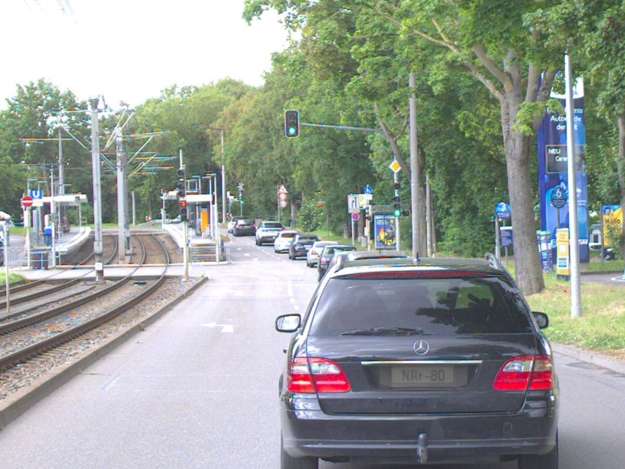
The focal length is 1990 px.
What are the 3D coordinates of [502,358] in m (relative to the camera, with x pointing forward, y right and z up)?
(11.63, 1.11, -0.72)

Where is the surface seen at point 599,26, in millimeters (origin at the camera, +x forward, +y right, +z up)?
(23472, 3378, 2427)

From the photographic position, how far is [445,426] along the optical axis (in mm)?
11587

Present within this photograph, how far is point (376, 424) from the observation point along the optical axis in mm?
11711

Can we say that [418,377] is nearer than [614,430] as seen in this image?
Yes

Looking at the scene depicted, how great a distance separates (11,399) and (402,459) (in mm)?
8640

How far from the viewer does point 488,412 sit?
11559 millimetres

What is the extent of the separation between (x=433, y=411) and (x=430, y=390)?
0.41 ft

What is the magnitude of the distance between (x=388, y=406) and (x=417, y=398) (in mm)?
213

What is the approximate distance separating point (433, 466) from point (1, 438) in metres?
5.16

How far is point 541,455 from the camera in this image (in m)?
11.6

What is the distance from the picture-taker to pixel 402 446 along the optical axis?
11633 millimetres

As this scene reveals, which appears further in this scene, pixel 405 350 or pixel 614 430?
pixel 614 430

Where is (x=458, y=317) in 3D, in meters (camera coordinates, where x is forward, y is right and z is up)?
(11.72, 0.86, -0.48)

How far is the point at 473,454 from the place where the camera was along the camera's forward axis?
453 inches

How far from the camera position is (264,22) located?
4676 centimetres

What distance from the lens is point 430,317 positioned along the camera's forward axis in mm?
11621

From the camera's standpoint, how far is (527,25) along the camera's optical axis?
28.8m

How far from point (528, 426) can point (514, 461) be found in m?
0.23

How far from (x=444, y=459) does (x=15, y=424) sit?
6.08 m
